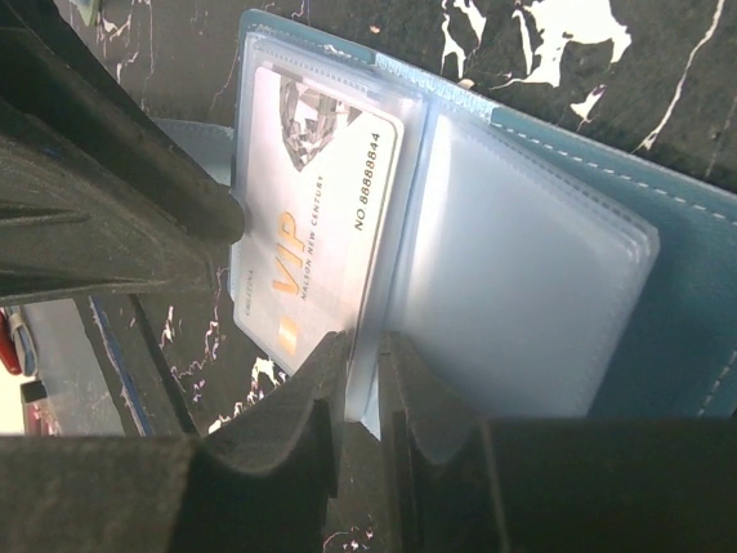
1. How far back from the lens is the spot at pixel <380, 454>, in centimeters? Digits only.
17.4
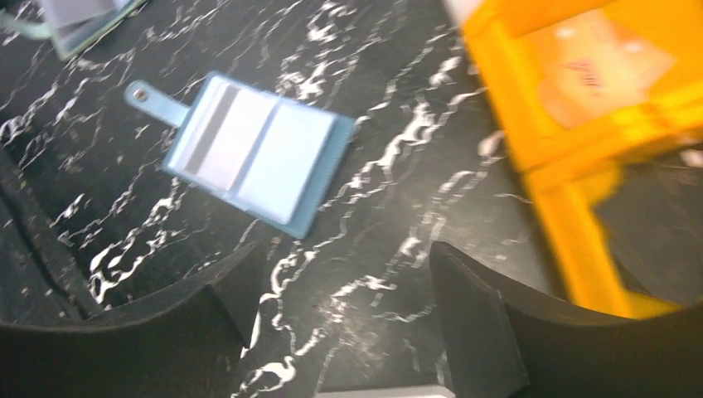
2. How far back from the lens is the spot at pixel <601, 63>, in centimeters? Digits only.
26.3
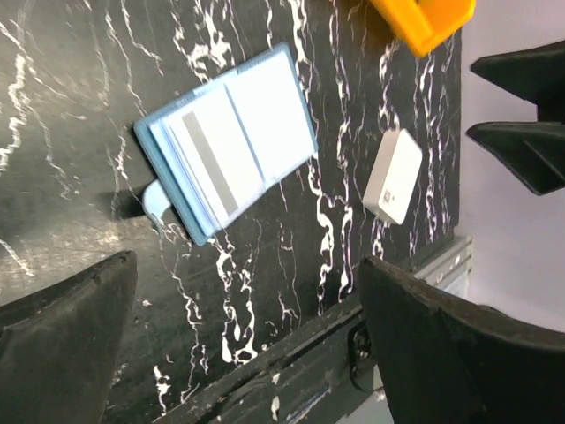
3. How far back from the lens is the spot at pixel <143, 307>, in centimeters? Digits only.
27.1
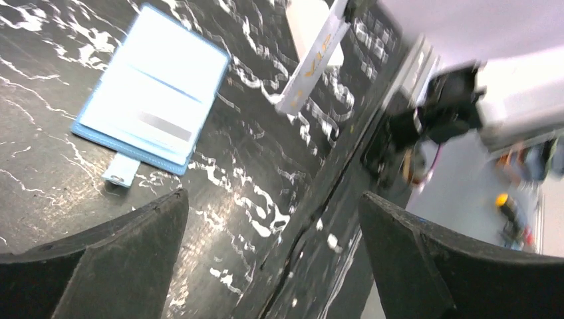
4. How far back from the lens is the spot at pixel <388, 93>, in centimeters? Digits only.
52.6
